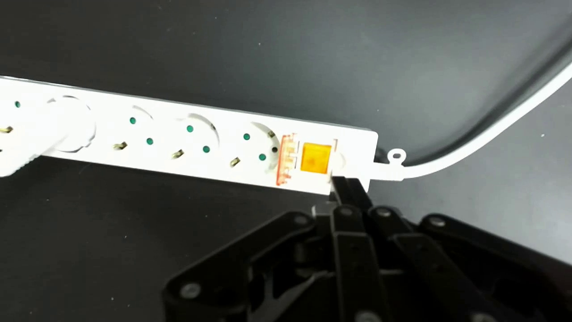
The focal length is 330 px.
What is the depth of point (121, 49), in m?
0.257
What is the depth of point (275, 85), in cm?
26.1
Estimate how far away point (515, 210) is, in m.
0.274
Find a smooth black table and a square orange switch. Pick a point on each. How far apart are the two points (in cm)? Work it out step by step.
Smooth black table: pixel (89, 241), depth ≈ 28.2 cm
Square orange switch: pixel (316, 158), depth ≈ 23.0 cm
Gap across the image ≈ 20.3 cm
Depth gap = 28.2 − 23.0 = 5.2 cm
Straight-line distance = √(gap across the image² + depth gap²) = √(20.3² + 5.2²) = 21.0 cm
